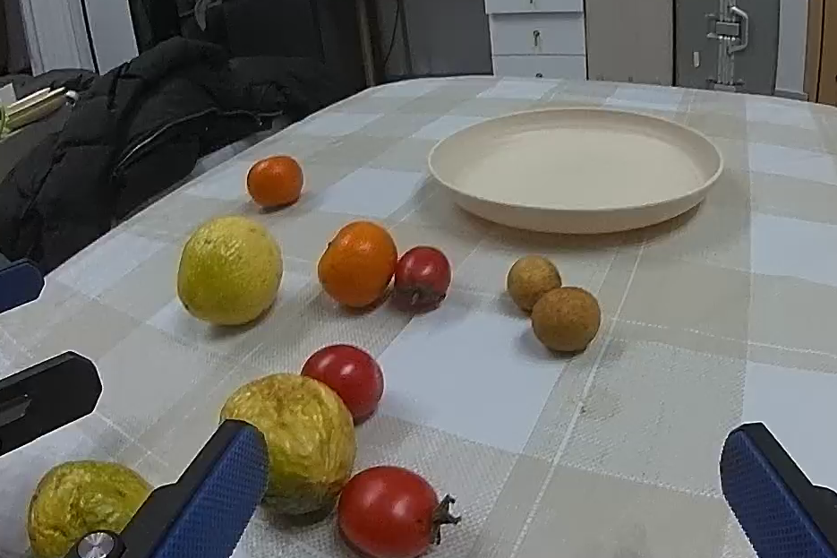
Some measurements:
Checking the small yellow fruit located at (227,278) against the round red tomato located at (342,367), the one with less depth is the round red tomato.
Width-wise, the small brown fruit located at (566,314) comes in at 2.9cm.
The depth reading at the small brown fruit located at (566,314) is 22.7cm.
